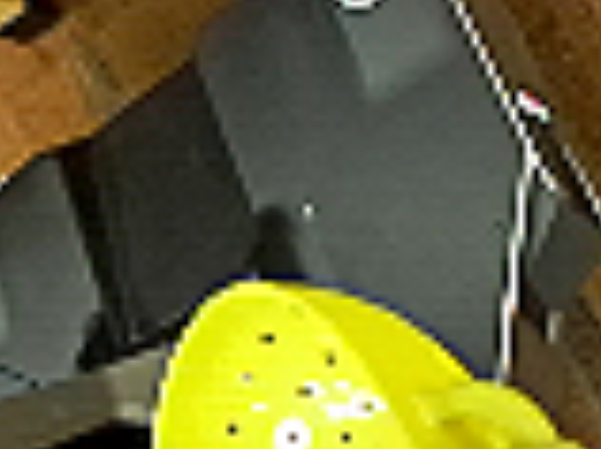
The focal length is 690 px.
What's the 3D distance the surface at (559, 285) to the surface at (346, 254)?
16.8 centimetres
Which one is deeper in the image, the surface at (308, 384) or the surface at (559, 285)?
The surface at (559, 285)
Who's farther from the camera here, the surface at (19, 369) or the surface at (346, 254)?
The surface at (19, 369)
Estimate the camera's range to the surface at (201, 178).
64.9 centimetres
Check whether the distance from the camera to the surface at (460, 445) exceeds 18 centimetres.
No
